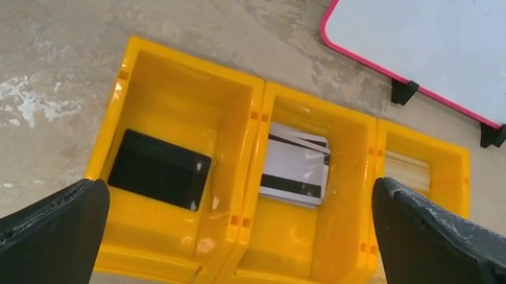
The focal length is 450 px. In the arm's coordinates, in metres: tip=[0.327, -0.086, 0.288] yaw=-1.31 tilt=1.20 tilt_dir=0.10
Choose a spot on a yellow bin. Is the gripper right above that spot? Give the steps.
Yellow bin: at (298, 259)
Going straight down, the gripper lands at: (123, 238)
Error right in the image ≈ 0.170 m
Error up in the image ≈ -0.015 m
Image right, in the arm's axes = (cos(yaw), sin(yaw)) = (cos(-1.31), sin(-1.31)) = (0.258, -0.966)
Image up, in the arm's axes = (-sin(yaw), cos(yaw)) = (0.966, 0.258)
Move = error right · image right + error up · image up = 0.170 · (0.258, -0.966) + (-0.015) · (0.966, 0.258) = (0.029, -0.168) m
Target = tip + move = (0.327, -0.086) + (0.029, -0.168) = (0.356, -0.254) m
Length of the move = √(0.029² + (-0.168)²) = 0.170 m
Lined up (within 0.02 m)? 0.170 ≥ 0.02, so no
